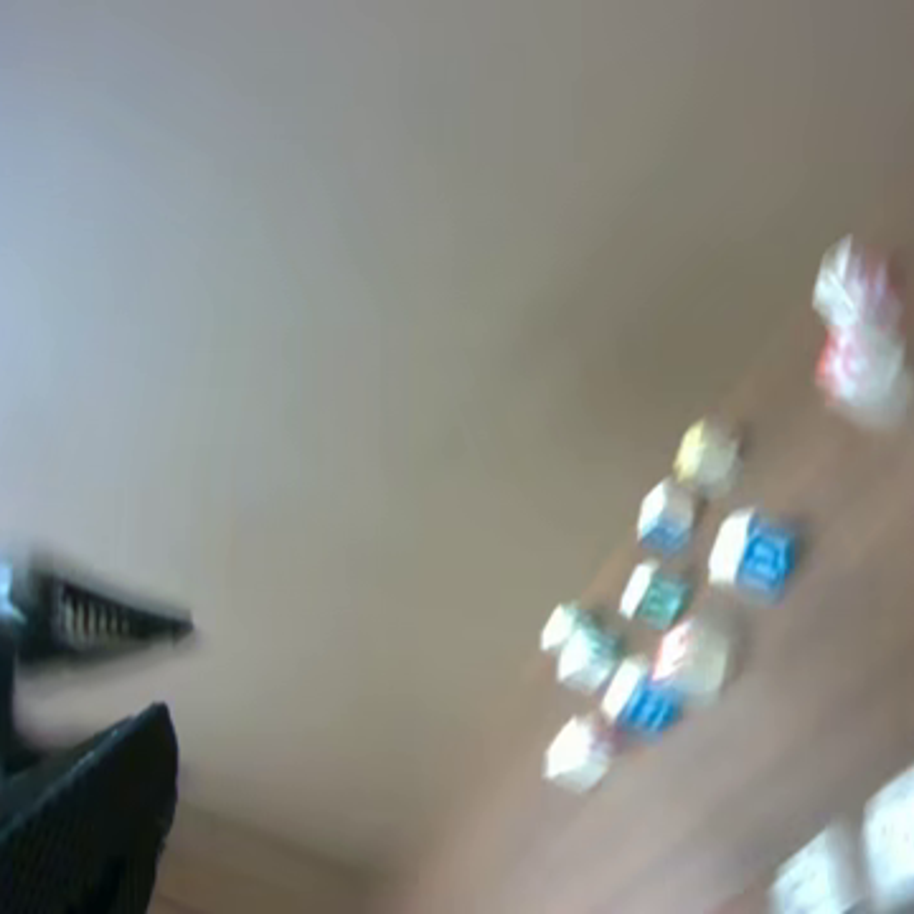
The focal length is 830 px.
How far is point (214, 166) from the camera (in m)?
0.577
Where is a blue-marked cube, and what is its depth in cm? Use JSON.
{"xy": [752, 554], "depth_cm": 44.9}
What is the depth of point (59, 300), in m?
0.641
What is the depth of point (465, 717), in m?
0.897
